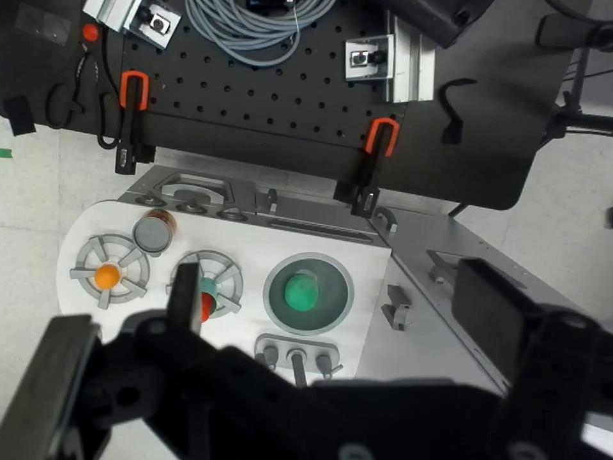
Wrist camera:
Question: Width of the small round grey sink please. Reply in plain English.
Answer: 16.2 cm or so.

Question: How far are the green ball-shaped toy @ (x=301, y=293) and the small round grey sink @ (x=336, y=299) from each other? Reply in plain English.
Answer: approx 6.4 cm

